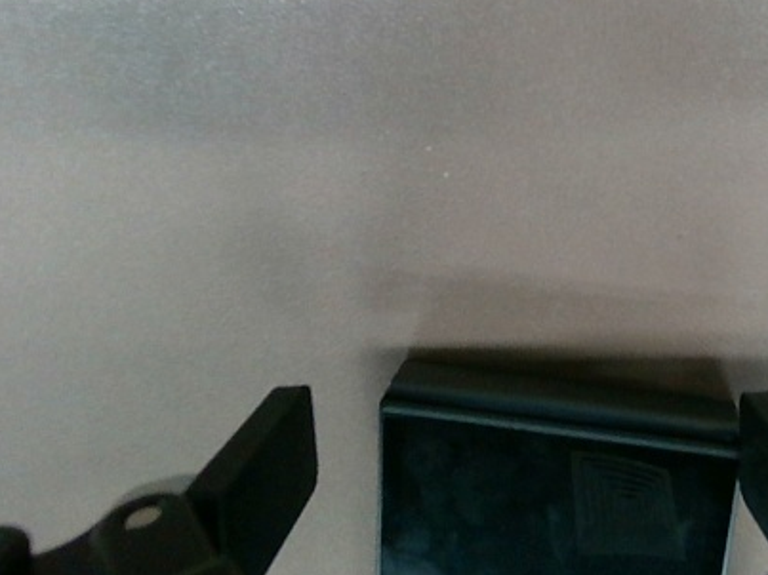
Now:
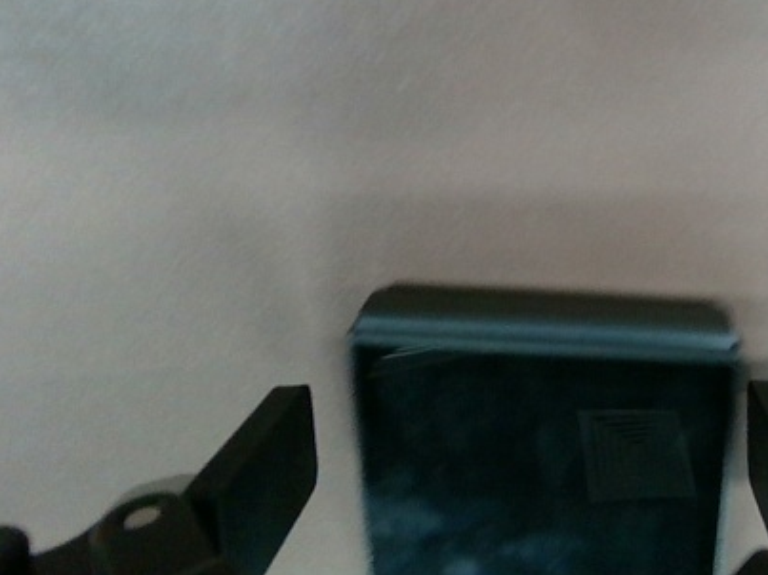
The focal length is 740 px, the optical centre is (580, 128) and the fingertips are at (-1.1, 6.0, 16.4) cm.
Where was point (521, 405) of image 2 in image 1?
[533, 483]
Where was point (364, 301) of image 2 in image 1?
[395, 360]
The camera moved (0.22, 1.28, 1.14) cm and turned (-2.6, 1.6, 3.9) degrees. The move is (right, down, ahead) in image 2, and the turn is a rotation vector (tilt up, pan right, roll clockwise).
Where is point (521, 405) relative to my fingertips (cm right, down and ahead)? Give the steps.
In image 1: (533, 483)
Lens distortion: small
With the camera's turn undone = (533, 483) rotated by (2.6, -1.6, -3.9) degrees = (536, 446)
Parallax in y = 446 - 405 = 41 px
Pixels from centre = 446 - 128 = 318 px
Depth = (focal length * move down - pixels from centre * move ahead) / parallax = (740 * 1.28 - 318 * 1.14) / 41 = (947.2 - 362.52) / 41 = 584.68 / 41 = 14.3 cm
Right of the camera = (x - centre x) * depth / focal length = (521 - 580) * 14.3 / 740 = -1.1 cm
Down from the camera = (y - centre y) * depth / focal length = (405 - 128) * 14.3 / 740 = 5.4 cm
Offset = (right, down, depth) - fingertips = (-1.1, 5.4, 14.3) - (-1.1, 6.0, 16.4) = (0.0, -0.6, -2.1) cm
Between the fingers? yes
